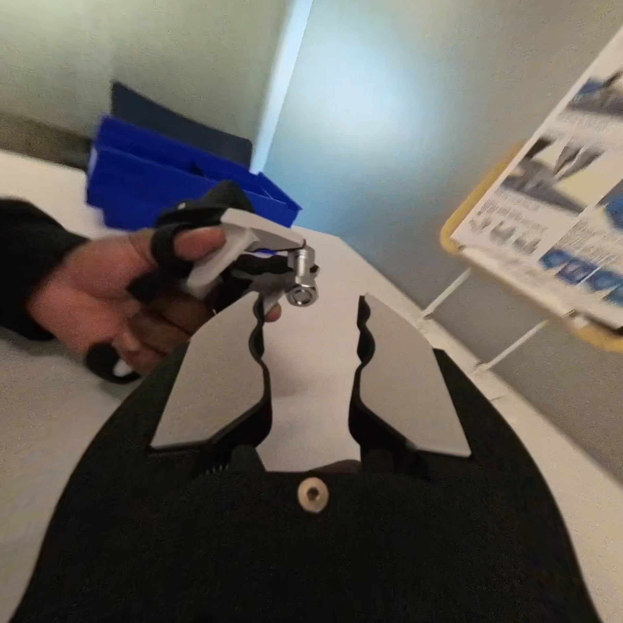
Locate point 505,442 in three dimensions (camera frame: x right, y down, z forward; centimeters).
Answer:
(4.5, 3.1, 6.1)

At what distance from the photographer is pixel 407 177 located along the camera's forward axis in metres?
0.66

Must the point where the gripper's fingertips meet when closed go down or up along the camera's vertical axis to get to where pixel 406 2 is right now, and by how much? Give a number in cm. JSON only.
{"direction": "up", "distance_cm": 77.9}

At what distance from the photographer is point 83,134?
3.162 feet

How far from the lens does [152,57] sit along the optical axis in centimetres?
93.5

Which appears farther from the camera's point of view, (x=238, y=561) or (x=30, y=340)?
(x=30, y=340)

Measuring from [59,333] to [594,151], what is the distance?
65.1 cm

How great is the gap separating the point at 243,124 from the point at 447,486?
1482 mm

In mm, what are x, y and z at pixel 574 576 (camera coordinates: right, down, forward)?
(43, 43, 43)

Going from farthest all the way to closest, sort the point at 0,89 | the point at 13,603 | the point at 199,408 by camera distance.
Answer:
the point at 0,89, the point at 13,603, the point at 199,408

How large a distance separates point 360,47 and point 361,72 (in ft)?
0.28

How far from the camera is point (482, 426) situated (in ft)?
0.21

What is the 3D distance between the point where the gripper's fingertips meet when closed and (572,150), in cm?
51.4

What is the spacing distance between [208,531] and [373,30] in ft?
3.68

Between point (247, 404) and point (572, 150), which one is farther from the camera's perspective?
point (572, 150)

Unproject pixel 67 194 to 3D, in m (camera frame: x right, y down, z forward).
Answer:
(-0.350, -0.167, 0.374)

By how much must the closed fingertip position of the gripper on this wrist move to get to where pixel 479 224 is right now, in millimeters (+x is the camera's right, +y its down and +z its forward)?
(300, -145, 324)

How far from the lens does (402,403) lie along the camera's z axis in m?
0.07

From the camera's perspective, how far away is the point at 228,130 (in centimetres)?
117.2

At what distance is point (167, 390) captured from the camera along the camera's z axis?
73 mm

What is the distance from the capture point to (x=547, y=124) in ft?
1.35

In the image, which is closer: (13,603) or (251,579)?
(251,579)

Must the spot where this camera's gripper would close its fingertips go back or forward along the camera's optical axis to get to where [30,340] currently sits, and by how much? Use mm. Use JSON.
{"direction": "forward", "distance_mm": 49}

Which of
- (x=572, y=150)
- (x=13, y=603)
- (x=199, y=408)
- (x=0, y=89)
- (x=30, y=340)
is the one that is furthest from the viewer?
(x=0, y=89)

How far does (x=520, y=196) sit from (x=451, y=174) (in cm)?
19.0

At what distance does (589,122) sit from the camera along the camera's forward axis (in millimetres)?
378

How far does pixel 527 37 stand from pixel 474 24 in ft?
0.44
